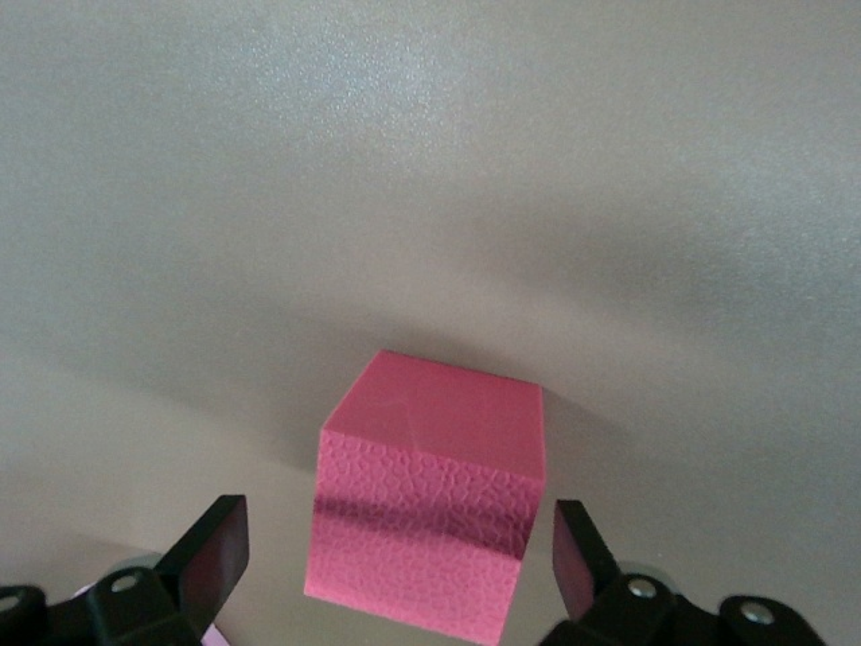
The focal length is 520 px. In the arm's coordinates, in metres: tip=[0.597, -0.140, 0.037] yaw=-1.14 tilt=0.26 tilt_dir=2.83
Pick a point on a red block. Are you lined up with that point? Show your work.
Red block: at (431, 520)
Where the gripper would land: (401, 526)
Error right in the picture ≈ 0.013 m
Error up in the picture ≈ 0.017 m
Picture right, in the arm's axes = (cos(yaw), sin(yaw)) = (cos(-1.14), sin(-1.14)) = (0.418, -0.909)
Picture up, in the arm's axes = (-sin(yaw), cos(yaw)) = (0.909, 0.418)
Move = error right · picture right + error up · picture up = 0.013 · (0.418, -0.909) + 0.017 · (0.909, 0.418) = (0.021, -0.005) m
New position = tip + move = (0.597, -0.140) + (0.021, -0.005) = (0.618, -0.145) m
Length of the move = √(0.021² + (-0.005)²) = 0.022 m
Lined up (within 0.02 m)? 0.022 ≥ 0.02, so no
